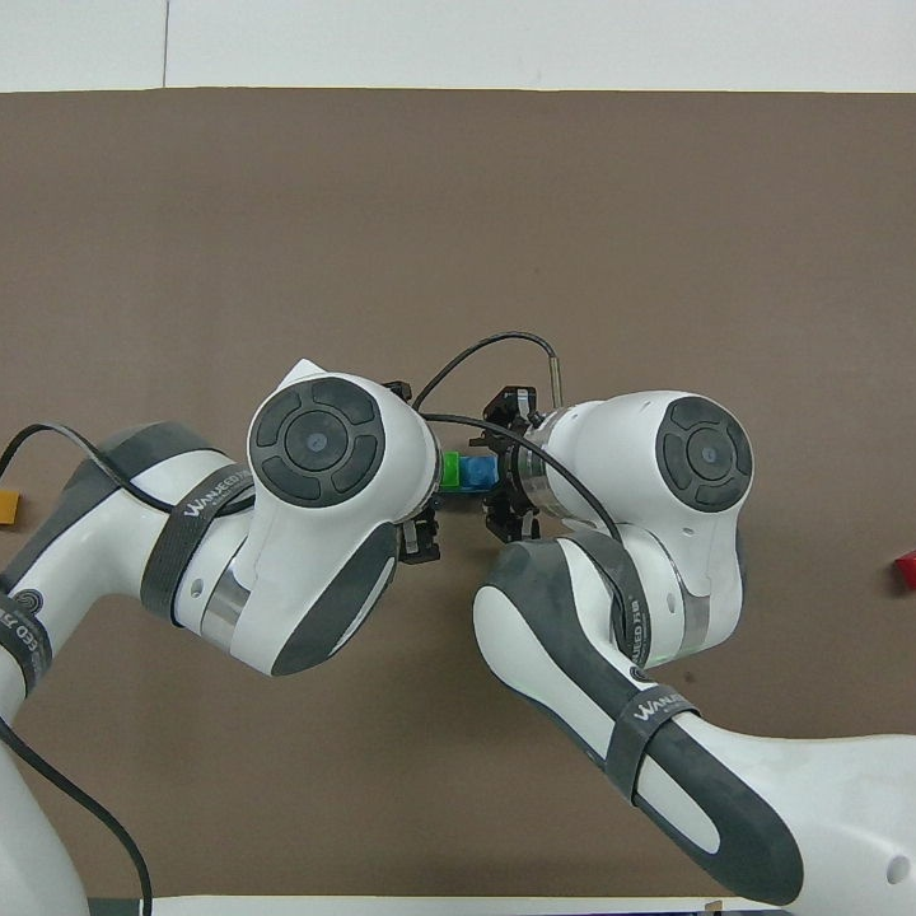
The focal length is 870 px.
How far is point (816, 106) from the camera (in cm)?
89.8
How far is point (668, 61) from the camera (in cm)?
91.2
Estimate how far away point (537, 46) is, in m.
0.91
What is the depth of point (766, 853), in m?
0.39
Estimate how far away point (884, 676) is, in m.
0.84
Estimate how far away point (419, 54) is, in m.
0.91
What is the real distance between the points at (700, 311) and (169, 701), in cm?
64.1
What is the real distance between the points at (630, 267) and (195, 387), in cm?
45.2
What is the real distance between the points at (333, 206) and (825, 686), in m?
0.68
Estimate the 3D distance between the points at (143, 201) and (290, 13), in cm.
25.2
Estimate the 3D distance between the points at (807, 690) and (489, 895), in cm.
35.7
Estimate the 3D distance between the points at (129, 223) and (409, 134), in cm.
29.8
